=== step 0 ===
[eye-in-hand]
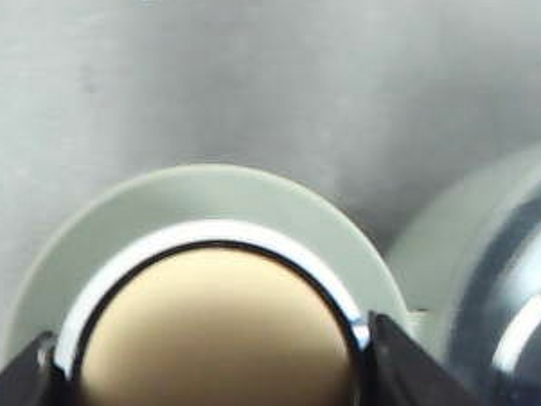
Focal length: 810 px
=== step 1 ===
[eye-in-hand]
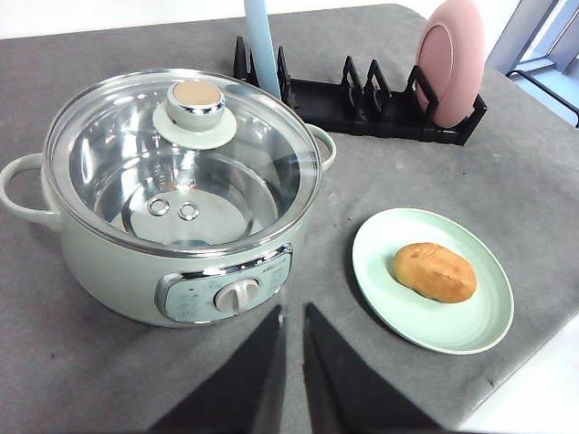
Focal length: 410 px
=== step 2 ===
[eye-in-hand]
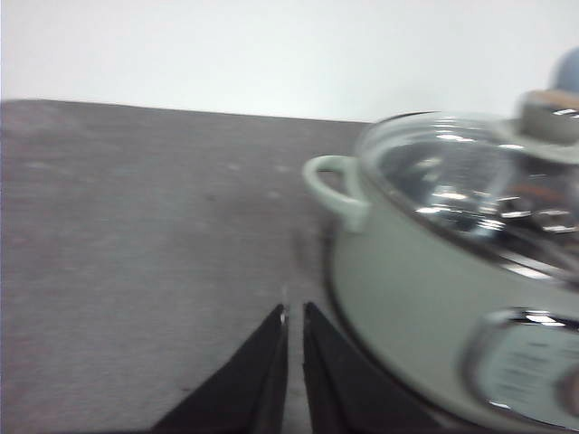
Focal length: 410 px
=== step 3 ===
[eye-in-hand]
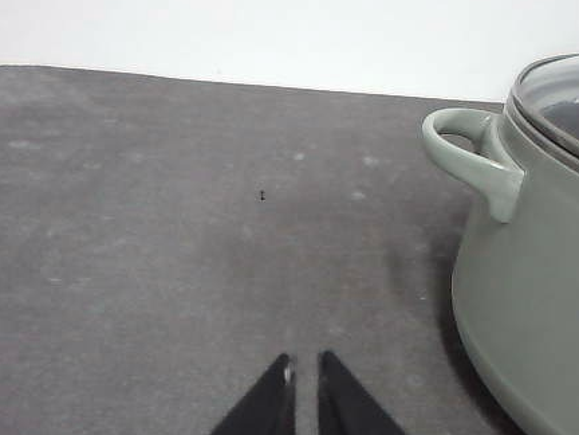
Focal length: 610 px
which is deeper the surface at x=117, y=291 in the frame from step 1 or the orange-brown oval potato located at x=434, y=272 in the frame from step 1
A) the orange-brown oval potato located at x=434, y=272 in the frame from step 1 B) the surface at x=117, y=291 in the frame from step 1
A) the orange-brown oval potato located at x=434, y=272 in the frame from step 1
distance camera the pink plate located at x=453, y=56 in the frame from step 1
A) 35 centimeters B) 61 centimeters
B) 61 centimeters
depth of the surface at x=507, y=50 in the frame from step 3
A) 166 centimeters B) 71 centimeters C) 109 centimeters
B) 71 centimeters
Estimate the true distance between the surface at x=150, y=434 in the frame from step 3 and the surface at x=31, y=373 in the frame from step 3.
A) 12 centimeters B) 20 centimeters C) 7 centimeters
C) 7 centimeters
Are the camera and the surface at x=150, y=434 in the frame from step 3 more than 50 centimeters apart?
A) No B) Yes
A) No
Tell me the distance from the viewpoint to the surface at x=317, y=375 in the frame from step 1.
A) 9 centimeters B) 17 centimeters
A) 9 centimeters
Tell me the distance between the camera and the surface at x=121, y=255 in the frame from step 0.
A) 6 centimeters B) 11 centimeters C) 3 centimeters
B) 11 centimeters
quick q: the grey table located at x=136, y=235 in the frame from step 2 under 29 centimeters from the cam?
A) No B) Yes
A) No
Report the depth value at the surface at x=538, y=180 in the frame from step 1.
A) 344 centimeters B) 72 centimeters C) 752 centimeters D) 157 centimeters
B) 72 centimeters
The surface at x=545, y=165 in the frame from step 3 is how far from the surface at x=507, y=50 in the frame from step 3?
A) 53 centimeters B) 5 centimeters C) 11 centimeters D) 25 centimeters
A) 53 centimeters
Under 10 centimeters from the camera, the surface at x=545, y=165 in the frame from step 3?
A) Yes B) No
B) No
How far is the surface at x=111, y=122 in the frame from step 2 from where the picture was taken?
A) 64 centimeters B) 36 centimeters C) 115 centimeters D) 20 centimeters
A) 64 centimeters
